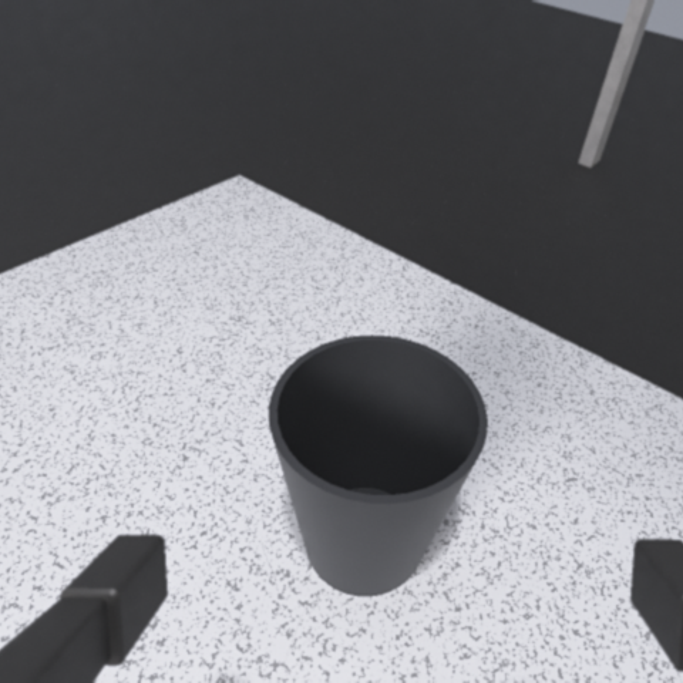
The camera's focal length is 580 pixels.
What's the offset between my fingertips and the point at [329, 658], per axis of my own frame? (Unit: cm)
left: 2.7, then down: 10.0, then forward: 10.8
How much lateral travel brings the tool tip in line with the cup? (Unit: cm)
left: 1.2
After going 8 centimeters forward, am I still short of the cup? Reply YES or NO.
YES
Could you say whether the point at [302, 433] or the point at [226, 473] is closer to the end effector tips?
point at [302, 433]
